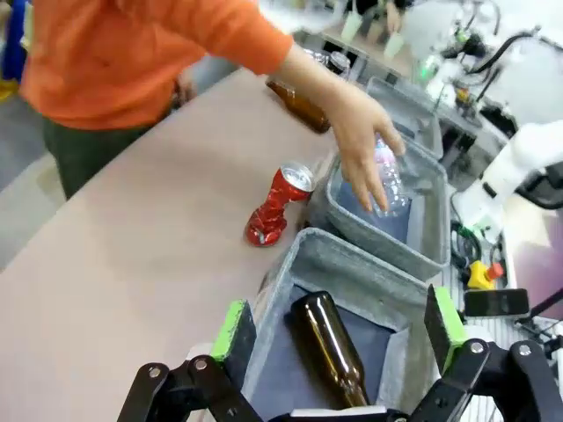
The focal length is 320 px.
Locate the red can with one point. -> x=277, y=204
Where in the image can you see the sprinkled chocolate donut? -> No sprinkled chocolate donut in view, so I can't say.
